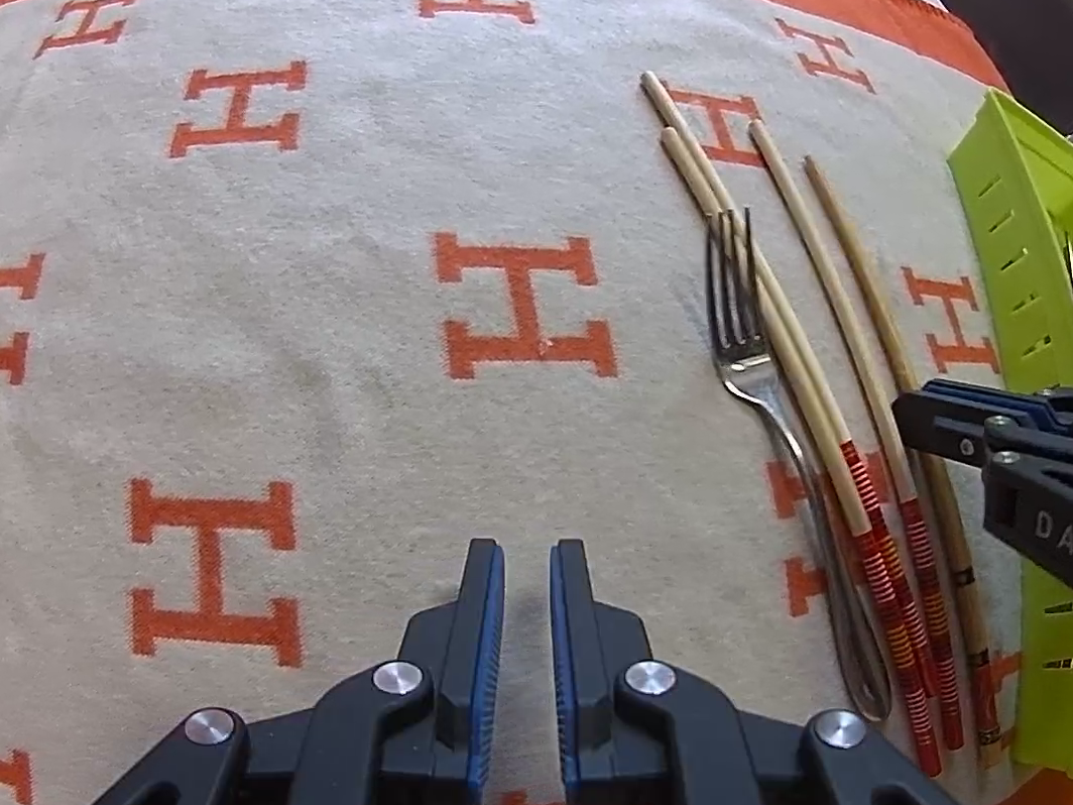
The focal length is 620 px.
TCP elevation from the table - 1.9 cm
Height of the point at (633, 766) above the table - 7.7 cm
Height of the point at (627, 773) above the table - 7.8 cm
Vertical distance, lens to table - 15.1 cm
